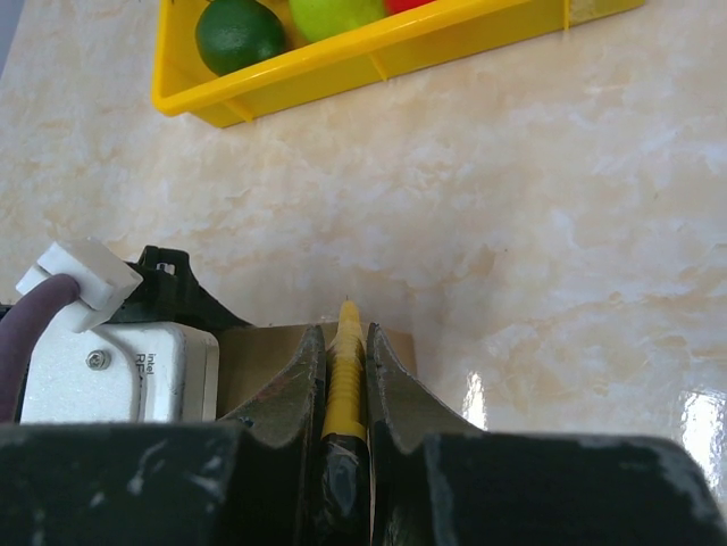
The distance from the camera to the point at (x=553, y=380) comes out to 25.8 centimetres.
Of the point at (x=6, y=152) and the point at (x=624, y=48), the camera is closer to the point at (x=624, y=48).
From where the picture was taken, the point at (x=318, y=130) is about 36.2 centimetres away.
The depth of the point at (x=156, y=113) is 45.0 centimetres.
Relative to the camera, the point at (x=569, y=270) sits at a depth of 26.6 centimetres.
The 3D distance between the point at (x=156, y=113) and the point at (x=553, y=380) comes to 43.9 centimetres.
